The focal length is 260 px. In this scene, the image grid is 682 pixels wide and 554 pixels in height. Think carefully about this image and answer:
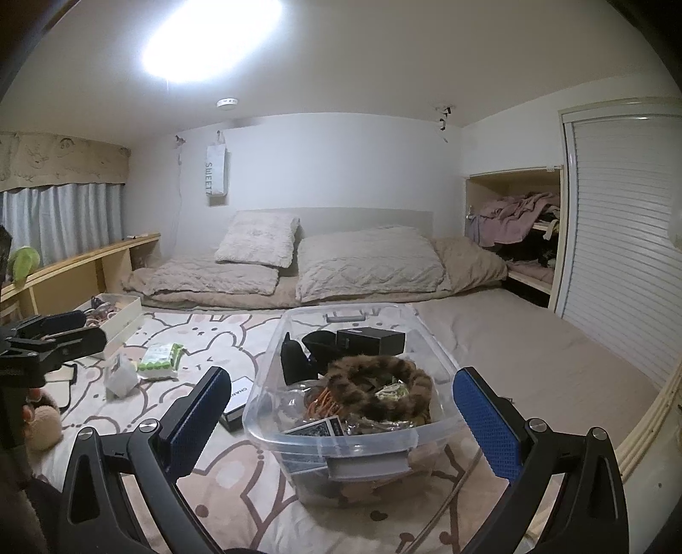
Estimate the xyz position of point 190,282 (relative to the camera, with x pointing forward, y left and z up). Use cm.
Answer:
(105.7, 69.6, 5.1)

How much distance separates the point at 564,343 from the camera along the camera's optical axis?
63.6cm

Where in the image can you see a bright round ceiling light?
[212,39]

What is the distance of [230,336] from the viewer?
2.758 ft

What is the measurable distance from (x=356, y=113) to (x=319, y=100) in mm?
279

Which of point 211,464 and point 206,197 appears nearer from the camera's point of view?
point 211,464

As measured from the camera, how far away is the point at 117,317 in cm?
68.7

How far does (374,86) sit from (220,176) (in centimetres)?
91.7

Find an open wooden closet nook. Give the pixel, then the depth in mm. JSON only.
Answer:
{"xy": [515, 238], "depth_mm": 1038}

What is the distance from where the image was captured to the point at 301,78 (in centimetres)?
83.4

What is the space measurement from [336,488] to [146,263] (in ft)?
5.71

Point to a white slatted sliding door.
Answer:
(618, 256)

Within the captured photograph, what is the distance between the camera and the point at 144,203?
1281mm

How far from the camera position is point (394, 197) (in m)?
1.46

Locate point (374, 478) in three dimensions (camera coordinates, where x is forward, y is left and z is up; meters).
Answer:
(0.216, -0.031, -0.186)

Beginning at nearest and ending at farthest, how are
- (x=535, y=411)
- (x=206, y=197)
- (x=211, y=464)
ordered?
(x=211, y=464), (x=535, y=411), (x=206, y=197)

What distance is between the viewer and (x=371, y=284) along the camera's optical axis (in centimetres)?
113.2

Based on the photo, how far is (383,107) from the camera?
3.800ft

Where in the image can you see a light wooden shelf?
[81, 261]

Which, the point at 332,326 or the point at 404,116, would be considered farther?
the point at 404,116

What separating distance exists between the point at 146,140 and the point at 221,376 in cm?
190.4
